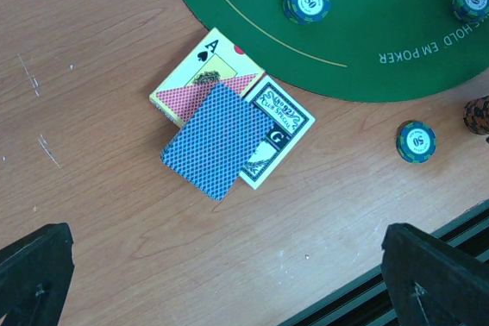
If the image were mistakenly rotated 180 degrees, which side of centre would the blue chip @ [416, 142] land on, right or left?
Left

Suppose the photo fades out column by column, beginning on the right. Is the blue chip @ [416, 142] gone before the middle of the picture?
Yes

